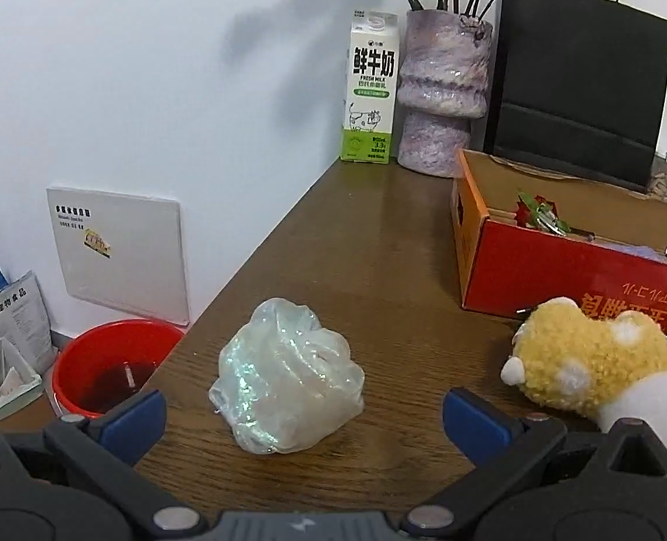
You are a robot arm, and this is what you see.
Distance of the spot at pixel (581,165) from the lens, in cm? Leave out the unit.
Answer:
55.5
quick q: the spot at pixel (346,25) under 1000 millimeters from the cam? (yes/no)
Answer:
Yes
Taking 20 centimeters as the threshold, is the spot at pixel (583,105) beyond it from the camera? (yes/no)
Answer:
Yes
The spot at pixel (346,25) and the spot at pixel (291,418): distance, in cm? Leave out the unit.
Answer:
67.9
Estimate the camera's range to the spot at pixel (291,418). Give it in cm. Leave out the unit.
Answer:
16.7
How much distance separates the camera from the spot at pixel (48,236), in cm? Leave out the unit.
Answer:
103.8
